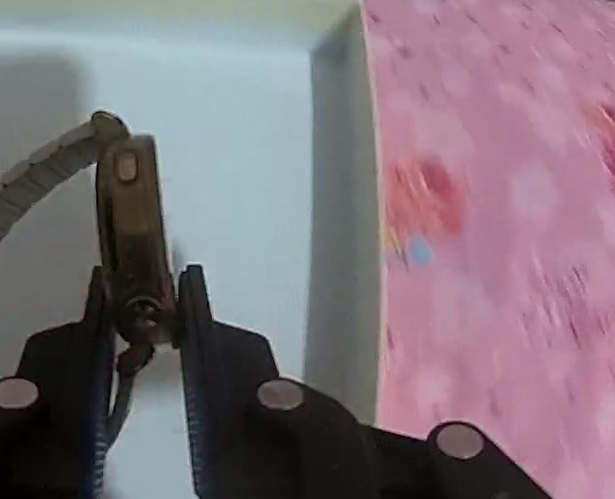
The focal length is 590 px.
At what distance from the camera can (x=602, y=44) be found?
0.921 feet

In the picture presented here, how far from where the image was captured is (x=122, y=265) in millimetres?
102

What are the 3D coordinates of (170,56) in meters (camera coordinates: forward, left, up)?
(0.240, 0.058, 0.083)

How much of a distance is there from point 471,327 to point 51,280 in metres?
0.152

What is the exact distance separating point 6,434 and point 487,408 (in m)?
0.172

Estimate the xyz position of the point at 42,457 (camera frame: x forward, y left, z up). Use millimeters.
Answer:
(67, 31, -28)

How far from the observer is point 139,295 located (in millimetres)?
102

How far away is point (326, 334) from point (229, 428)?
12.6cm

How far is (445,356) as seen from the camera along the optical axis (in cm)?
20.7

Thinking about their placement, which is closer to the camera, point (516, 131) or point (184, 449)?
point (184, 449)

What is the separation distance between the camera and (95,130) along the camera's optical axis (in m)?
0.106

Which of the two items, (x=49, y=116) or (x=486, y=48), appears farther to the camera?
(x=486, y=48)

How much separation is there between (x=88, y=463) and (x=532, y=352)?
180 millimetres

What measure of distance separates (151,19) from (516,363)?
203 mm

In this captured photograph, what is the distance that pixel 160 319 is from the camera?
10.2 centimetres

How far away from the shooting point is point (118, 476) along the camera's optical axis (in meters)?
0.174

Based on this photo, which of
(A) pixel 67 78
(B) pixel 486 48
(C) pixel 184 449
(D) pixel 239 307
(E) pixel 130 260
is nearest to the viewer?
(E) pixel 130 260

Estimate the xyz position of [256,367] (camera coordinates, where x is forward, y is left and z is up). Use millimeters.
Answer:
(90, 7, -18)

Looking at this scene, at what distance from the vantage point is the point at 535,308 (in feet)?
0.705

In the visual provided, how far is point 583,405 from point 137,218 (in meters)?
0.183

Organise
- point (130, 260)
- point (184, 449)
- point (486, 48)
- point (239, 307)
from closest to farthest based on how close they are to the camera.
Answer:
1. point (130, 260)
2. point (184, 449)
3. point (239, 307)
4. point (486, 48)

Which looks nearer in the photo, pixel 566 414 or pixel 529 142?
pixel 566 414

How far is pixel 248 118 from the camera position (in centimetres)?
23.4
